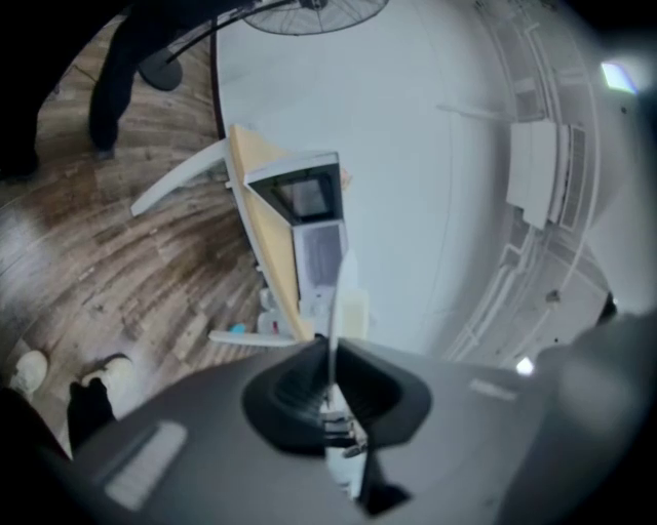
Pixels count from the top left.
The surface at 439,161 closer than the surface at 317,273? no
Estimate how far from the lens the surface at 234,242 is. (Unit: m) 1.24 meters
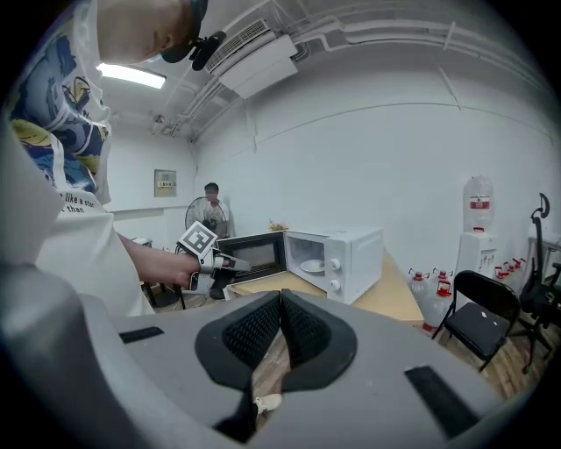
The surface at 364,218 closer than the surface at 167,152? yes
Estimate how far from the lens the surface at 390,128 is. (Unit: m) 0.89 meters
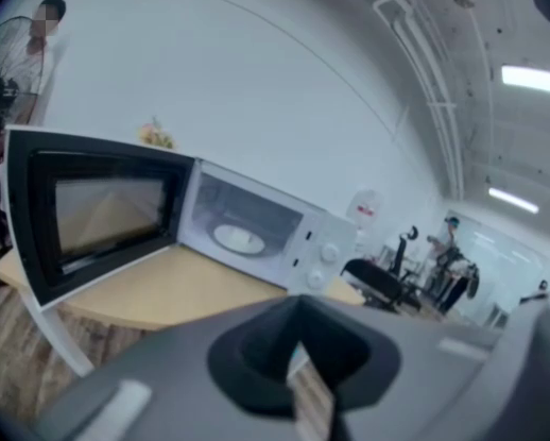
The surface at 188,165 closer than the surface at 315,100? yes
Estimate how far from the lens the surface at 161,268 is. (Unit: m) 0.32 meters
